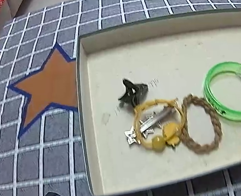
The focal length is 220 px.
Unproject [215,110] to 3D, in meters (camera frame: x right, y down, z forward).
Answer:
(0.100, 0.011, 0.218)

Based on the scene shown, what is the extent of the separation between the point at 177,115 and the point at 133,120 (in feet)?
0.155

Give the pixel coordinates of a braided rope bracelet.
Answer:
(201, 124)

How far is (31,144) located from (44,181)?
0.052 metres

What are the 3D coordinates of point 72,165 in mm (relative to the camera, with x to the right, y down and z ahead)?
(-52, 70, 223)

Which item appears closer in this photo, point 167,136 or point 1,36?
point 167,136

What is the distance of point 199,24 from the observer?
0.292 metres

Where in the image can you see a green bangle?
(235, 90)

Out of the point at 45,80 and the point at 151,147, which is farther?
the point at 45,80

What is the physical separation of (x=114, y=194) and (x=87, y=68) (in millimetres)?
178

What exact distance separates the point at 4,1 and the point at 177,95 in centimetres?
129.3

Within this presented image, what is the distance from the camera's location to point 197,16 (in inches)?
11.12

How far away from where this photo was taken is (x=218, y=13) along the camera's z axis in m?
0.279

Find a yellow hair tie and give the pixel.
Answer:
(158,122)

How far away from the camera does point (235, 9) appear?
0.274 metres

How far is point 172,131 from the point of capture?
210mm

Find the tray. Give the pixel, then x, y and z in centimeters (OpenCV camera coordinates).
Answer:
(96,173), at (-2.4, 7.0, 19.8)

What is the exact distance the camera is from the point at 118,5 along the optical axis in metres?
0.380

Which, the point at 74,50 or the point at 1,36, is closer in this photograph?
the point at 74,50

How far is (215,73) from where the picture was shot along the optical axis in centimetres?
24.5

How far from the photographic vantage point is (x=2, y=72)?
34.2 cm
